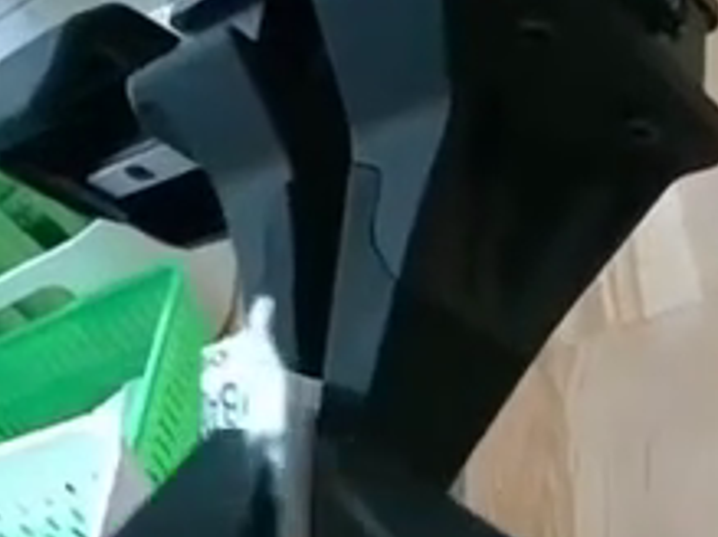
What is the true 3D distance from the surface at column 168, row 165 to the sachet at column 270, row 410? I'd say 11.6 cm.
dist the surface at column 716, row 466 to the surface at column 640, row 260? Best guess: 8.8 cm.
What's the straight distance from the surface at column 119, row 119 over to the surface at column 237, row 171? Estimated: 5.4 cm.
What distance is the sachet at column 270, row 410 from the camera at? Approximately 10.7 cm.
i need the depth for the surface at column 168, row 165 21.4 cm.
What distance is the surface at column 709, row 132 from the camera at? Looks like 15.3 cm.
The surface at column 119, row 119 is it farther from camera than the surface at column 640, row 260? No
